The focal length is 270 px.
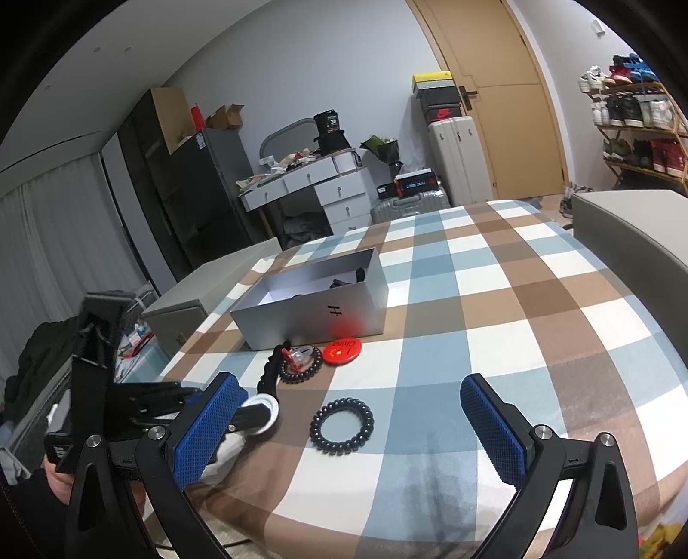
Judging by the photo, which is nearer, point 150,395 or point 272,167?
point 150,395

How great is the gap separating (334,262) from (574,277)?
12.15 inches

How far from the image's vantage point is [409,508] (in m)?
0.117

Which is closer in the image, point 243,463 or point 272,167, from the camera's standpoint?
point 243,463

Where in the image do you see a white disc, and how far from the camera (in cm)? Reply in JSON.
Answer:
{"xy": [273, 405], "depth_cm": 20.2}

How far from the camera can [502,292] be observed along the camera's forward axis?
0.861ft

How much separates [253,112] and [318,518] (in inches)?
104.52

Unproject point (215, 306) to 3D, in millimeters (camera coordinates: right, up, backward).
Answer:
(-313, -20, -554)

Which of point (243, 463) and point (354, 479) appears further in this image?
point (243, 463)

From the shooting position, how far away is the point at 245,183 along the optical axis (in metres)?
1.940

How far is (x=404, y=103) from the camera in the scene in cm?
163.4

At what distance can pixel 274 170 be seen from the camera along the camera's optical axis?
1.738 metres

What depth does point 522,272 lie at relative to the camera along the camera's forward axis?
278 millimetres

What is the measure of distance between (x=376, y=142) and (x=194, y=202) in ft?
5.297

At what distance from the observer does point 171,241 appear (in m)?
2.280

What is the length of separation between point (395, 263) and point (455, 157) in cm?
136.6

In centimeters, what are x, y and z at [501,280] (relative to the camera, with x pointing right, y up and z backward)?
(18.0, 2.1, -28.1)

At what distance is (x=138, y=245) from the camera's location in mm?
2369
